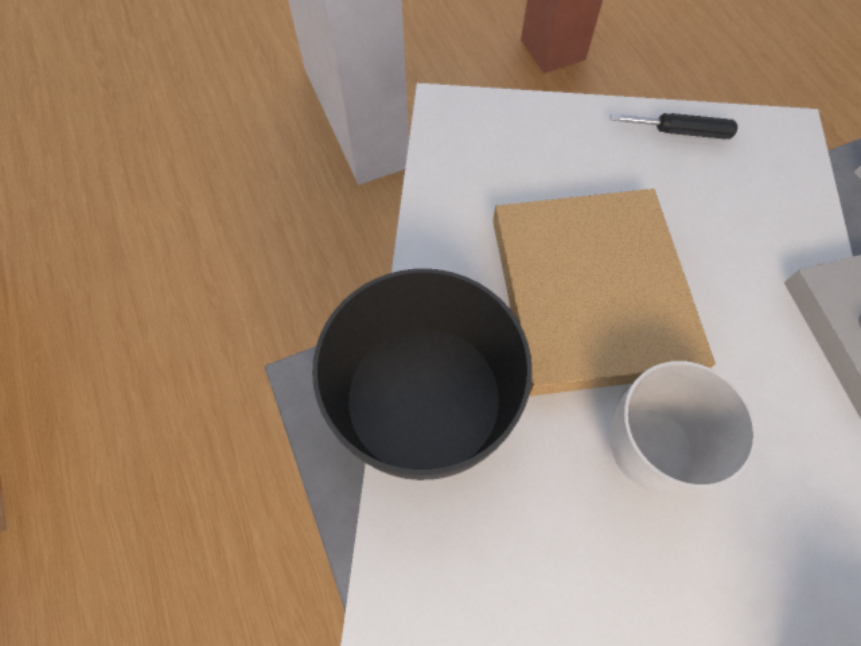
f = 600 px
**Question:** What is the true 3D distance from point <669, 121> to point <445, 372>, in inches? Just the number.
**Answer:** 14

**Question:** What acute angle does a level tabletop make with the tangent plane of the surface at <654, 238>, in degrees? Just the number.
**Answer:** 0

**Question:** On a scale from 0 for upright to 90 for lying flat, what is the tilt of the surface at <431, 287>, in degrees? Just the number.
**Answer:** 6

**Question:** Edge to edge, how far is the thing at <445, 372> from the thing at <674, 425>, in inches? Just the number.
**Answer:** 3

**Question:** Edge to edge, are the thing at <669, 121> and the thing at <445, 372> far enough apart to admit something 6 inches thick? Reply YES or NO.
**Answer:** YES

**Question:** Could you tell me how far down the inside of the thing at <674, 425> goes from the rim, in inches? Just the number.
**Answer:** 3

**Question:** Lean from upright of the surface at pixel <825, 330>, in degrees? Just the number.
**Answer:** 1

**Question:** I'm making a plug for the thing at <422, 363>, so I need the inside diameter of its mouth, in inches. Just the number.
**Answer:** 6

